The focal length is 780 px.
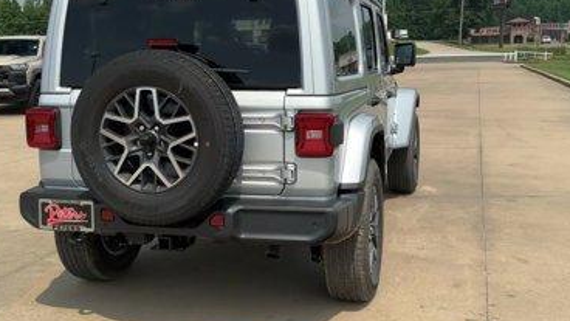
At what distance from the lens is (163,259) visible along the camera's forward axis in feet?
18.8

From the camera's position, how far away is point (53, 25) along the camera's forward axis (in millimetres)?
4471

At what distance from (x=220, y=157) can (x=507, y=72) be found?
3532cm

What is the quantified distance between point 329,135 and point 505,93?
62.9 feet

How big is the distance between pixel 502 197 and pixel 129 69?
495 cm

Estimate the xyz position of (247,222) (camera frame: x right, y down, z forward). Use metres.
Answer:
(-0.20, 0.32, 4.00)

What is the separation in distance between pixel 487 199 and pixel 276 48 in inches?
168

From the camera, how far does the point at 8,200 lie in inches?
304

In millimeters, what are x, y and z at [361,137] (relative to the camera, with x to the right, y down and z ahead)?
(434, -132, 4409)

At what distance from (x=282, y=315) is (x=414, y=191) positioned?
3793 millimetres

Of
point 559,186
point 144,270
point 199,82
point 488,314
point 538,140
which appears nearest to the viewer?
point 199,82

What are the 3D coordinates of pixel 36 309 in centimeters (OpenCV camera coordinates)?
(-151, 90, 471)

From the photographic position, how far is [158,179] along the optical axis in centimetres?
398

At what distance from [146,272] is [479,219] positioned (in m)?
3.07

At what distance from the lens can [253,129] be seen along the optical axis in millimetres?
4066

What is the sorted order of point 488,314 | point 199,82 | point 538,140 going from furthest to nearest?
1. point 538,140
2. point 488,314
3. point 199,82

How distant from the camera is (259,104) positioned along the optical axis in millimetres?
4041

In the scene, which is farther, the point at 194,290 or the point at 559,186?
the point at 559,186

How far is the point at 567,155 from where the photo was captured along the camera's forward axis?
34.3 feet

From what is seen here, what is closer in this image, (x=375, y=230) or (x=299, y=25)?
(x=299, y=25)

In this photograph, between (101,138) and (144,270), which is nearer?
(101,138)

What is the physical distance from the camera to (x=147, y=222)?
3999 millimetres

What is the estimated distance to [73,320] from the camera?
14.9 feet
